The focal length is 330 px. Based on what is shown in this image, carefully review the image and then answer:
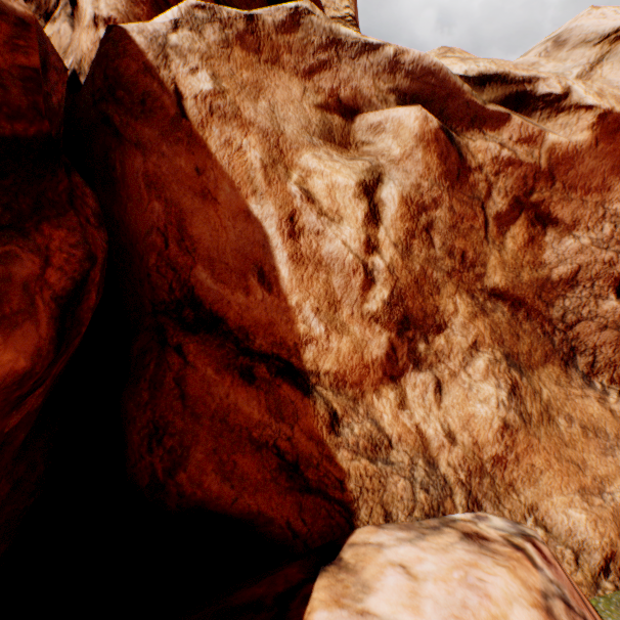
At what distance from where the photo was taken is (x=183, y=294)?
5081mm

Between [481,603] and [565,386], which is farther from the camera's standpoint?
[565,386]

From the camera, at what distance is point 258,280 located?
17.3 feet

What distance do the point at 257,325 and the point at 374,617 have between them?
3732 millimetres

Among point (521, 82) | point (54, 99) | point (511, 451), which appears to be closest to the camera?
point (54, 99)

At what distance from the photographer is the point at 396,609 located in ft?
11.4

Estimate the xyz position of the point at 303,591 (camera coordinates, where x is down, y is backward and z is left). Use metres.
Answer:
(3.23, -3.79, 0.07)

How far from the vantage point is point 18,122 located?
2653 millimetres

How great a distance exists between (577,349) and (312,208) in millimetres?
6371

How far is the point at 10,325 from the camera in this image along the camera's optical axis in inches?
98.5

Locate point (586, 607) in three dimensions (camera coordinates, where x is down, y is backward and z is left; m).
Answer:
(4.17, -4.57, -3.89)

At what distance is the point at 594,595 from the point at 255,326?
7.63 m

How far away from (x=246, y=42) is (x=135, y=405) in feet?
20.3

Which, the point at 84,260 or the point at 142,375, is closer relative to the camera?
the point at 84,260

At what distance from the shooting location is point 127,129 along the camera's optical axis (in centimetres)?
488

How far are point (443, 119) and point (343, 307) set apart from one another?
4088 millimetres

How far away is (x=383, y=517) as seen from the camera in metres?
5.17

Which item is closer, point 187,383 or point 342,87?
point 187,383

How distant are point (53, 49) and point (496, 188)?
6.80m

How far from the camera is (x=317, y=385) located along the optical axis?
5.31 metres

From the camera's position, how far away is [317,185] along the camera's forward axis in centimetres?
558

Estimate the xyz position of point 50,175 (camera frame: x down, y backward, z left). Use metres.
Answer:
(-1.25, -3.08, 2.41)

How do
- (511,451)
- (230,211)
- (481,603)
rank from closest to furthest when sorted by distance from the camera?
(481,603), (230,211), (511,451)
